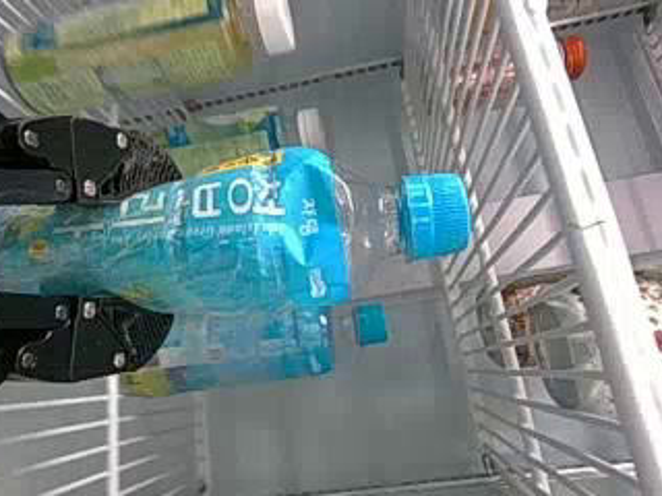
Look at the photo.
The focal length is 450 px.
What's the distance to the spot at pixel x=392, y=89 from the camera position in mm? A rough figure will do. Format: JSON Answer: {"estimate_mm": 562}
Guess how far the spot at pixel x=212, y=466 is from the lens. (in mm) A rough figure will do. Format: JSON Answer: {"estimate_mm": 477}
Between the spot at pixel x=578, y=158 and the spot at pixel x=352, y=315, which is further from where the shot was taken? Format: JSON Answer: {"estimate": "spot at pixel x=352, y=315"}
